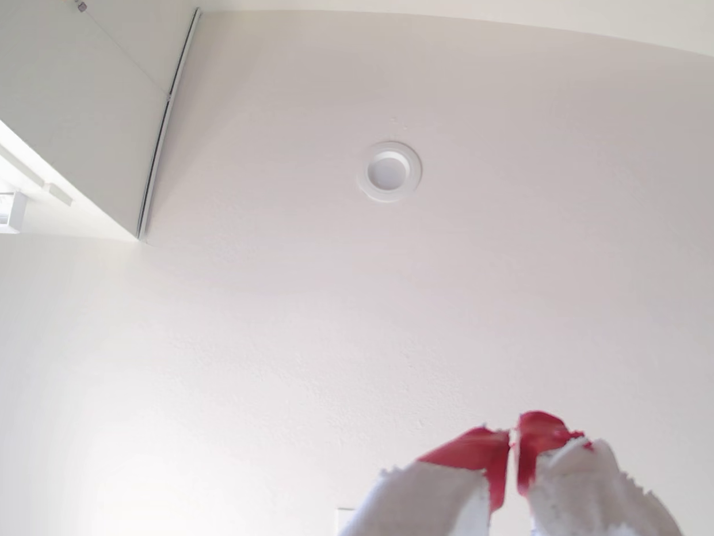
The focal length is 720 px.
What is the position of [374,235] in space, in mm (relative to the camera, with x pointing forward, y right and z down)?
(595, 15, -27)

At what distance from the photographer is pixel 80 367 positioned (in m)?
0.601

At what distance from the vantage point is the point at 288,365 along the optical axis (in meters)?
0.582

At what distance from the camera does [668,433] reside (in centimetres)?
54.0

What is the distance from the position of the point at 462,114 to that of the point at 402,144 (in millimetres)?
59

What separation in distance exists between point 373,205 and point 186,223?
168 millimetres

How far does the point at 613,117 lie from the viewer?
1.962ft

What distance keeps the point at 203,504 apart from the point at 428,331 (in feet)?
0.809

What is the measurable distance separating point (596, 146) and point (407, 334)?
0.770 feet

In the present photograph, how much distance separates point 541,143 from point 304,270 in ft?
0.764

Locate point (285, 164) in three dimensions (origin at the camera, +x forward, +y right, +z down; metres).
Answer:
(0.615, -0.064, -0.090)

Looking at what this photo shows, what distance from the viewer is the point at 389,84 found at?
62.2cm

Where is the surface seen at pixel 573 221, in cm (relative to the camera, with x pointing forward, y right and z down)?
(58.2, 18.2, -4.0)

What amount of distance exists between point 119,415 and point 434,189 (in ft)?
1.131

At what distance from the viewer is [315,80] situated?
62.9 centimetres

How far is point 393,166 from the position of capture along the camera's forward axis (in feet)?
1.989

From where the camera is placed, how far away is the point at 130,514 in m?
0.573

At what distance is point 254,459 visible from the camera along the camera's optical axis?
570 millimetres
